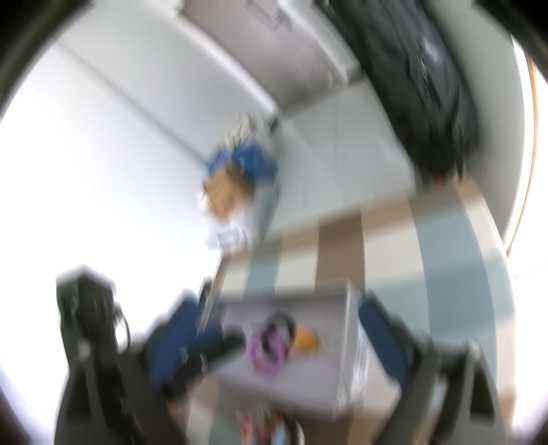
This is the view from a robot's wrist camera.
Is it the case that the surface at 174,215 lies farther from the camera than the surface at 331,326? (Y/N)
Y
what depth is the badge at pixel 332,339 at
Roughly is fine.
188 millimeters
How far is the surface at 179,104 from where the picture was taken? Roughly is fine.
1209 millimeters
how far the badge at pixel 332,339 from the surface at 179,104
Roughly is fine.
1693 millimeters
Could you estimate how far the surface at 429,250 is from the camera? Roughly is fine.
169 millimeters
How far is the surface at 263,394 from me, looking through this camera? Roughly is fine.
142 millimeters
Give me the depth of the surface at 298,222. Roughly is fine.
1011 millimeters
